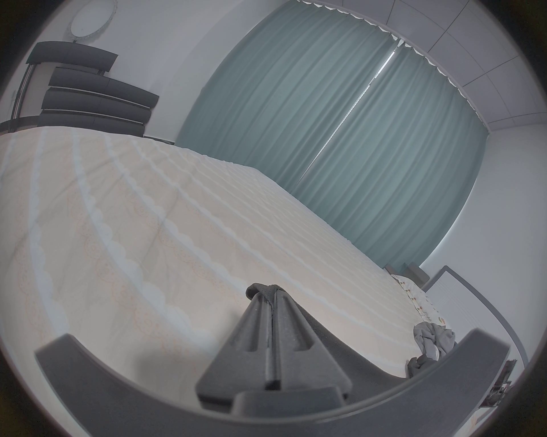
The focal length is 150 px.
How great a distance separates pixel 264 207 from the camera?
18.21 inches

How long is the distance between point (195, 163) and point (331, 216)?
122.6 cm

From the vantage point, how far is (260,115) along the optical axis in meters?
1.29

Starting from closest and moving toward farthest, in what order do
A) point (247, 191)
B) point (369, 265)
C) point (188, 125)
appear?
point (247, 191)
point (369, 265)
point (188, 125)

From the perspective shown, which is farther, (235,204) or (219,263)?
(235,204)

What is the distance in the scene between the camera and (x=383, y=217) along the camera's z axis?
121.6 centimetres

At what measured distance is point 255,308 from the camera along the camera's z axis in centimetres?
7.5

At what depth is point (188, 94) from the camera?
1248 millimetres

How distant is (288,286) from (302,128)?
139.9 cm

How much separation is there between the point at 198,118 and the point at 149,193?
1869mm

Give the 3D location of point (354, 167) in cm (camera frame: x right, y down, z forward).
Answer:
(73.4, -46.4, 118.9)

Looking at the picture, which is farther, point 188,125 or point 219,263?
point 188,125

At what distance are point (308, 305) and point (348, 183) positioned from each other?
129.7cm

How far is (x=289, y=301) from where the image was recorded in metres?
0.08

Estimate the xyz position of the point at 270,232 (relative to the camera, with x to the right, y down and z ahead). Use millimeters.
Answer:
(-6, 30, 331)

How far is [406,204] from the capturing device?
3.697ft

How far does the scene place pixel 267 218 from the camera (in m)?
0.39

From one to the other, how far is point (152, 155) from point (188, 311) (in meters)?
0.35

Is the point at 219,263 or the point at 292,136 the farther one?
the point at 292,136

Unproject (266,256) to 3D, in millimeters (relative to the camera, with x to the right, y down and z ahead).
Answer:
(-11, 64, 244)

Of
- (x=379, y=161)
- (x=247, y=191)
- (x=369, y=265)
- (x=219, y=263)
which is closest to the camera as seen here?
(x=219, y=263)

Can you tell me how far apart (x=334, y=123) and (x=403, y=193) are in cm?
92.6

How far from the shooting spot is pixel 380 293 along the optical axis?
459 mm
